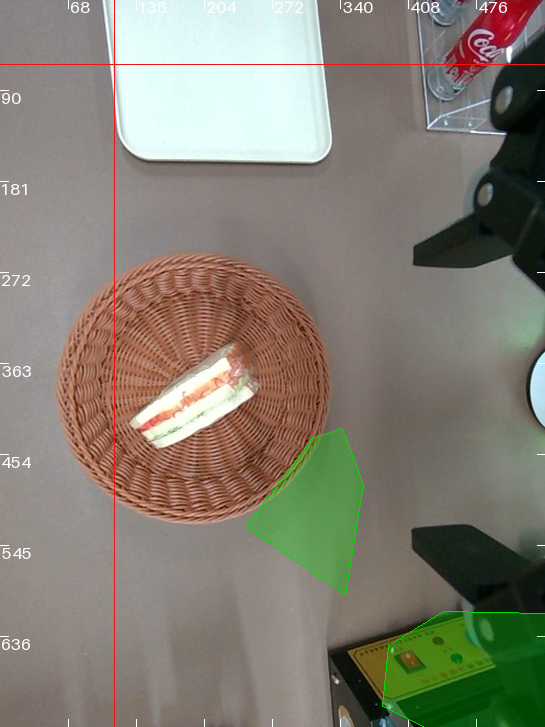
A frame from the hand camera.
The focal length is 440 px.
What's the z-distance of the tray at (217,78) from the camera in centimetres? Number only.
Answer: 53.7
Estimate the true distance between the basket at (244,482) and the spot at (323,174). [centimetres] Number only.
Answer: 40.4
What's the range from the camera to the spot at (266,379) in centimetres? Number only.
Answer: 54.2
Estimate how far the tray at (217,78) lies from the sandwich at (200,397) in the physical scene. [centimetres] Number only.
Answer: 39.5
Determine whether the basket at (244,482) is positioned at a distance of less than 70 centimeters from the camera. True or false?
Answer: true
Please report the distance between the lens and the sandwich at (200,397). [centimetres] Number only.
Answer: 43.0
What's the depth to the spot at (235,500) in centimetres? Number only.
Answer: 49.6
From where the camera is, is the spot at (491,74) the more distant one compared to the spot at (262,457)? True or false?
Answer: true
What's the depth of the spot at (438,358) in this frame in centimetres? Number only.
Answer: 62.7
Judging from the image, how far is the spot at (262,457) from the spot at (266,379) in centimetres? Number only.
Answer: 9.4
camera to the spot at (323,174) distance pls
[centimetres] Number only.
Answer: 57.8
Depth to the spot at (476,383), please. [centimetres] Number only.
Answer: 64.5
